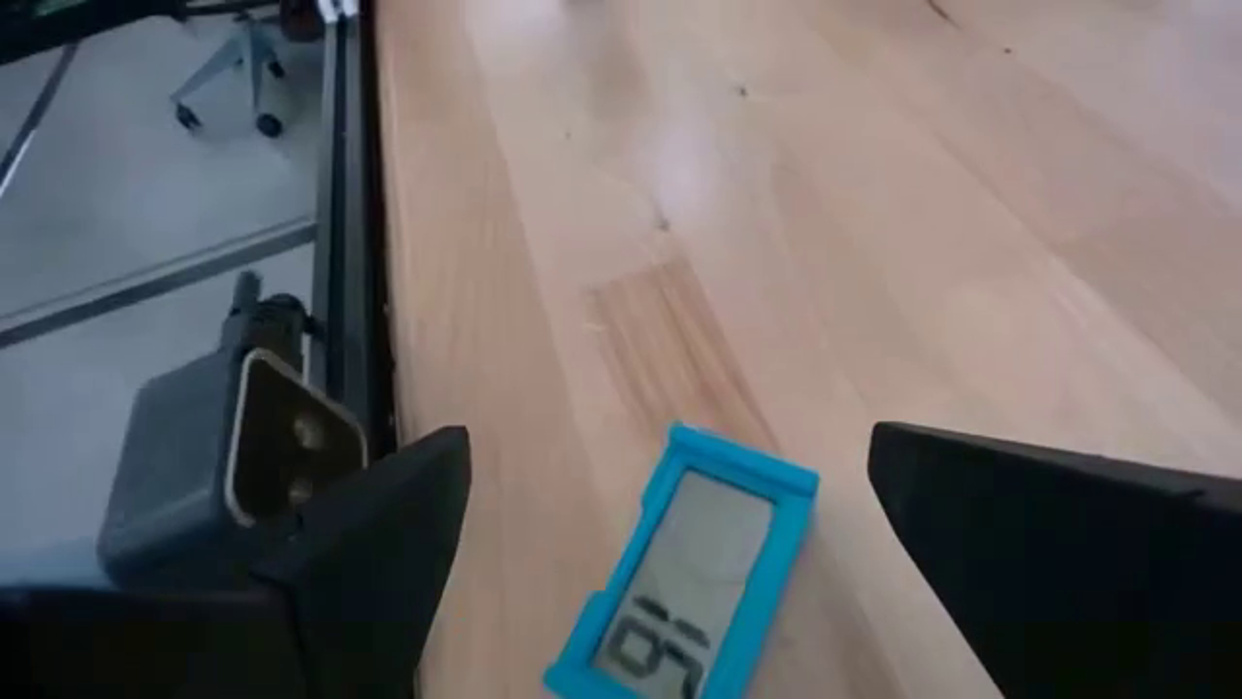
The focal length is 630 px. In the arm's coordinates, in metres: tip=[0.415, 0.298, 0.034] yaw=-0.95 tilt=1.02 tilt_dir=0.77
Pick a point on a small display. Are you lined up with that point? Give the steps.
Small display: pixel (689, 591)
Going straight down, the gripper lands at: (704, 528)
Offset right in the picture ≈ -0.004 m
Offset up in the picture ≈ -0.013 m
Picture right, in the arm's axes = (cos(yaw), sin(yaw)) = (cos(-0.95), sin(-0.95)) = (0.582, -0.813)
Picture up, in the arm's axes = (-sin(yaw), cos(yaw)) = (0.813, 0.582)
Move = offset right × picture right + offset up × picture up = -0.004 × (0.582, -0.813) + (-0.013) × (0.813, 0.582) = (-0.013, -0.004) m
New position = tip + move = (0.415, 0.298) + (-0.013, -0.004) = (0.402, 0.294) m
Length of the move = √((-0.013)² + (-0.004)²) = 0.014 m
Lined up (within 0.02 m)? 0.014 < 0.02, so yes
